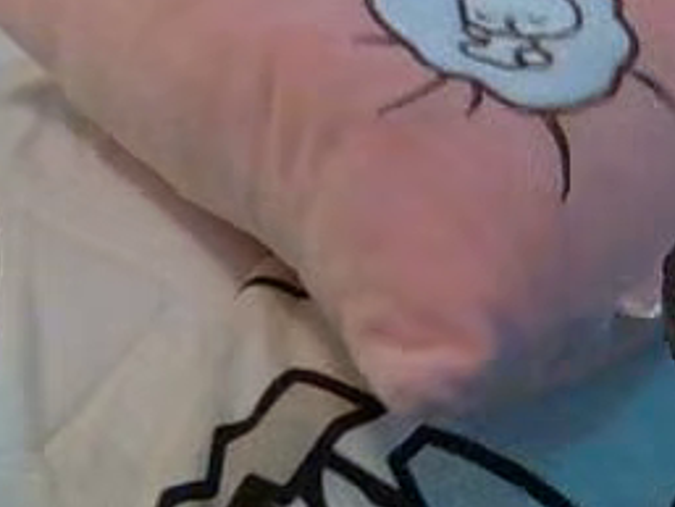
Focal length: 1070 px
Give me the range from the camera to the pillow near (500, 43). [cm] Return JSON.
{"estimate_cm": 30.6}
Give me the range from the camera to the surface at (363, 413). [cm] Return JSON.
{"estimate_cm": 34.9}
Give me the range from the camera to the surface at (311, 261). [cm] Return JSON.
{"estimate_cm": 31.0}
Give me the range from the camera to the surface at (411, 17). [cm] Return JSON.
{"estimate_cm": 31.1}
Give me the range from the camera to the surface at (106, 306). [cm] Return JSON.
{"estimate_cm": 41.7}
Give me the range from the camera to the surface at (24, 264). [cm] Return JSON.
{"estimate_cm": 44.0}
